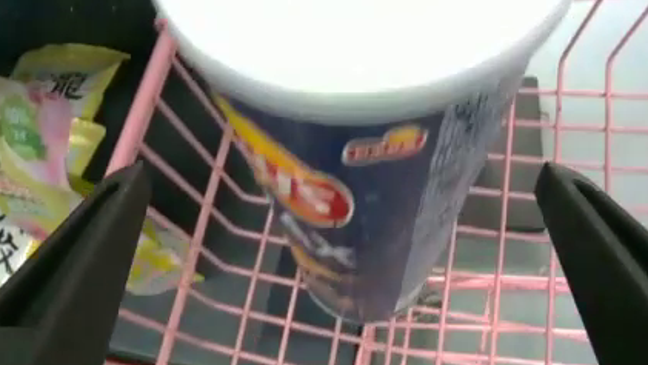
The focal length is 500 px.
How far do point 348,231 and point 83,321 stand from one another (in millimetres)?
64

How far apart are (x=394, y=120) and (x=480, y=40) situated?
0.68 inches

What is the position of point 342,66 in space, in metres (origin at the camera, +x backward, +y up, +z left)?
(-0.078, 0.018, -0.003)

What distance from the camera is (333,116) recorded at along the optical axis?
3.17 inches

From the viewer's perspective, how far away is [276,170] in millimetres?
110

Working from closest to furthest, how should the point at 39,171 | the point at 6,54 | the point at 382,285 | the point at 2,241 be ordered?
the point at 382,285 < the point at 39,171 < the point at 2,241 < the point at 6,54

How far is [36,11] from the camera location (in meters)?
0.50

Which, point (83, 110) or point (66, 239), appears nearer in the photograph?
point (66, 239)

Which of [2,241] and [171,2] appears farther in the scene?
[2,241]

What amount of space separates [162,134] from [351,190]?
0.39 m

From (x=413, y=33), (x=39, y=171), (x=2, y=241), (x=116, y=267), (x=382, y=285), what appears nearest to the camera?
(x=413, y=33)

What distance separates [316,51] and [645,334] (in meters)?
0.07

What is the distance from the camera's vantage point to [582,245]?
10.8cm

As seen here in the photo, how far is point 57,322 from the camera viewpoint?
77 mm

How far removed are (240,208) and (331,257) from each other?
0.27 metres

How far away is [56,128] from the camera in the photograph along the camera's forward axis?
0.794 ft

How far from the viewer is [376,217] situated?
120mm

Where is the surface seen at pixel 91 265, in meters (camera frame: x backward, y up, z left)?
(-0.090, -0.015, 0.042)

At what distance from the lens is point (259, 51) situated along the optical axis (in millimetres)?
80

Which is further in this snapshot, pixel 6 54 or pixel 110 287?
pixel 6 54

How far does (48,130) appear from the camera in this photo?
9.61 inches

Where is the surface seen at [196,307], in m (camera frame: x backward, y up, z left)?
(-0.385, -0.096, 0.098)
